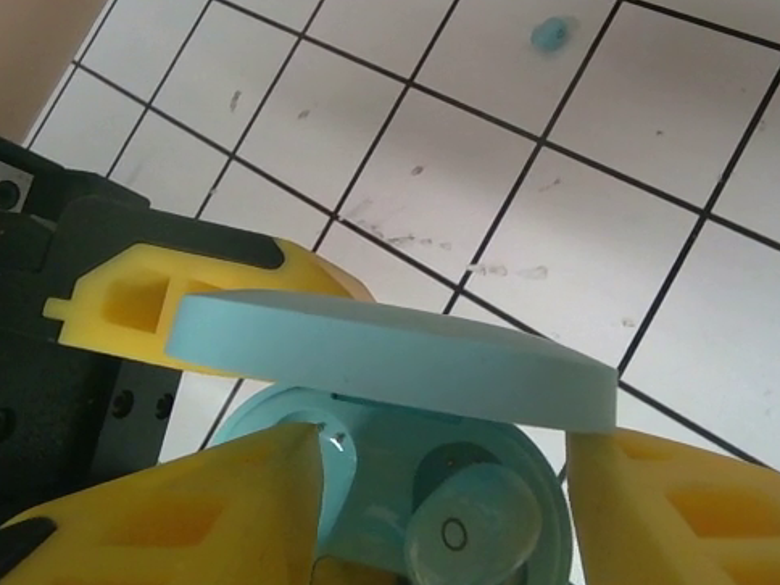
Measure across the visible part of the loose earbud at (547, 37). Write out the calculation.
Actual size ≈ 2.8 cm
Edges: (536, 49), (568, 18)
Size in the image = √((568 - 536)² + (49 - 18)²) = 45 px
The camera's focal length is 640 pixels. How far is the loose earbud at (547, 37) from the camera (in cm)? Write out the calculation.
Distance = focal length × actual size / size in the image = 640 × 2.8 / 45 = 39.8 cm
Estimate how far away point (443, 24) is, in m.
0.420
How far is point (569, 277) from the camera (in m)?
0.353
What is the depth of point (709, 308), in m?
0.324
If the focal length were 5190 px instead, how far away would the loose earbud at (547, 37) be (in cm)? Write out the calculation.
Distance = focal length × actual size / size in the image = 5190 × 2.8 / 45 = 322.9 cm
